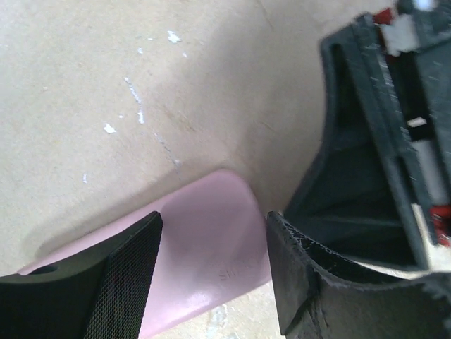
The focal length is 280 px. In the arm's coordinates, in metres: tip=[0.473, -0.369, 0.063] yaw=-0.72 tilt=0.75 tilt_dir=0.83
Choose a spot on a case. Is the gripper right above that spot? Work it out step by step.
Case: at (205, 247)
Going straight down, the gripper lands at: (214, 214)
Offset right in the image ≈ -0.005 m
Offset up in the image ≈ -0.018 m
Image right, in the arm's axes = (cos(yaw), sin(yaw)) = (cos(-0.72), sin(-0.72)) = (0.752, -0.659)
Image up, in the arm's axes = (-sin(yaw), cos(yaw)) = (0.659, 0.752)
Move = offset right × image right + offset up × image up = -0.005 × (0.752, -0.659) + (-0.018) × (0.659, 0.752) = (-0.016, -0.010) m
New position = tip + move = (0.473, -0.369) + (-0.016, -0.010) = (0.457, -0.379) m
Length of the move = √((-0.016)² + (-0.010)²) = 0.019 m
Lined up (within 0.02 m)? 0.019 < 0.02, so yes
